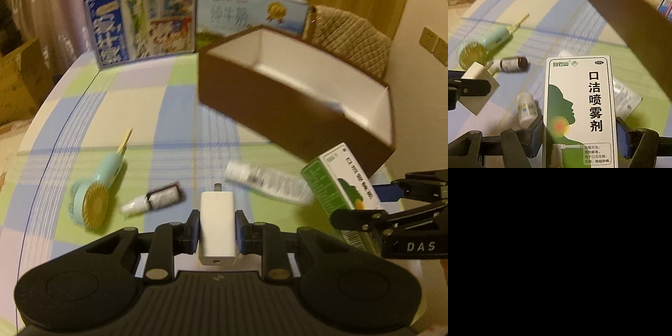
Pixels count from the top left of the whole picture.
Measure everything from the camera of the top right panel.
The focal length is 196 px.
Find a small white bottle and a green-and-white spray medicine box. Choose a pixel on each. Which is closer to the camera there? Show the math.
Small white bottle: pixel (528, 109), depth ≈ 25.4 cm
Green-and-white spray medicine box: pixel (580, 115), depth ≈ 12.9 cm
Compare the depths: 12.9 < 25.4
Answer: green-and-white spray medicine box
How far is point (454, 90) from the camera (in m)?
0.138
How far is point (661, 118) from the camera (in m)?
0.230
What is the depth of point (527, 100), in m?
0.264
